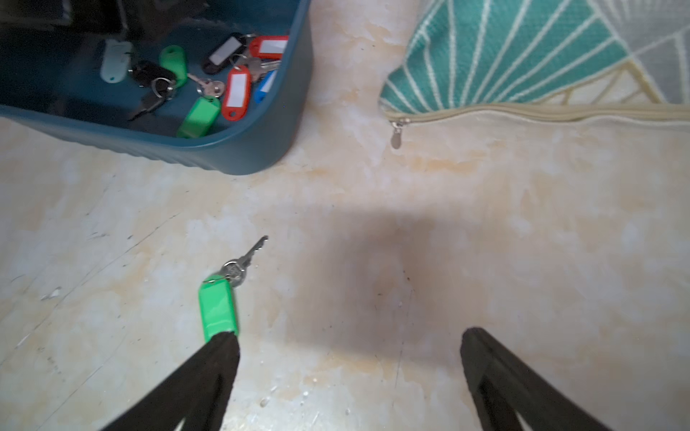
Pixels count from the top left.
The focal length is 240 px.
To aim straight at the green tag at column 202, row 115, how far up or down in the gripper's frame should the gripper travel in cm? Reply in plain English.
6.4 cm up in the tool frame.
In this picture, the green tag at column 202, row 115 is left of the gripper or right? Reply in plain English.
Left, as far as I can tell.
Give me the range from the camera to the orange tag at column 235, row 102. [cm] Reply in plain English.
About 21.1 cm from the camera.
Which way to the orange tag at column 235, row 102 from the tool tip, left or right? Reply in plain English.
Easy: left.
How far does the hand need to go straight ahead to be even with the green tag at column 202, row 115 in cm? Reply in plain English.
Roughly 15.7 cm ahead of the tips.
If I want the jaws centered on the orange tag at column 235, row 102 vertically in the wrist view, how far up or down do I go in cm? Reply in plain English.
Nudge it 7.4 cm up.
